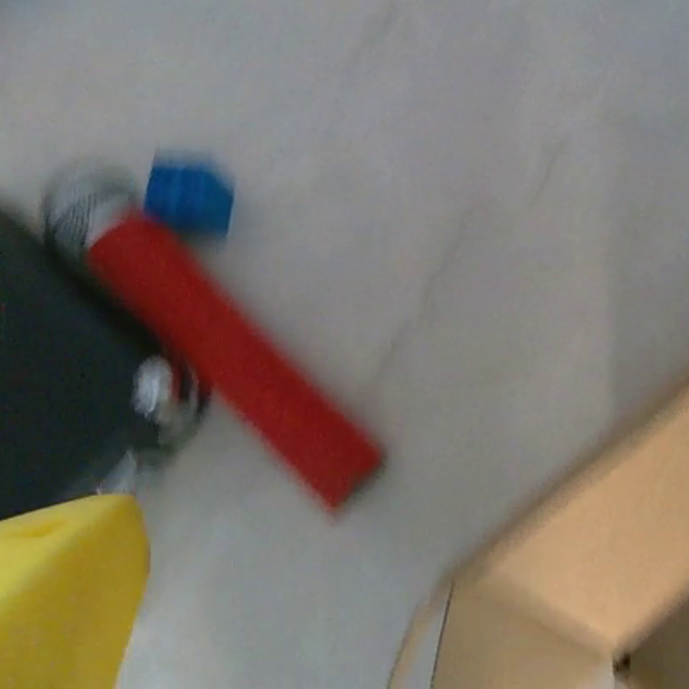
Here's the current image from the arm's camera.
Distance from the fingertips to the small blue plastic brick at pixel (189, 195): 29.2 cm.
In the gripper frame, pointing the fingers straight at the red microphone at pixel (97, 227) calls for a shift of 16.7 cm left and 5.5 cm down.
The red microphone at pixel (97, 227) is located 30.6 cm from the end effector's fingertips.
